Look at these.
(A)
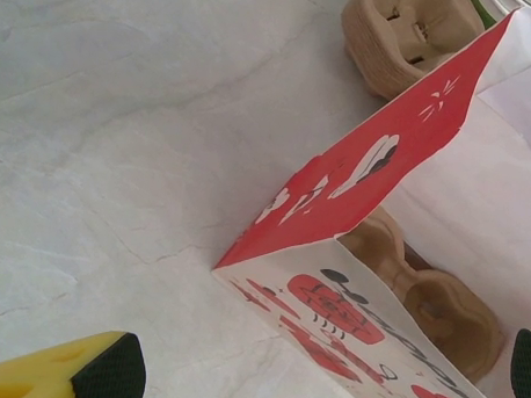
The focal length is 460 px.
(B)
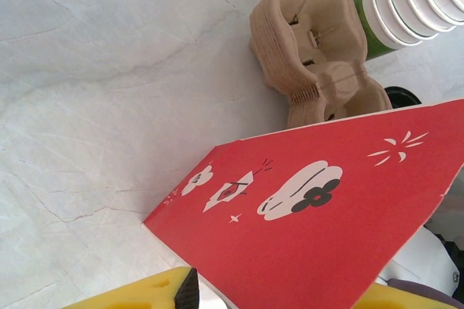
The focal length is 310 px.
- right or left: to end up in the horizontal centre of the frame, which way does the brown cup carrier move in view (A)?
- left
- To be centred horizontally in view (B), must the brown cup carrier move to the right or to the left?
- left
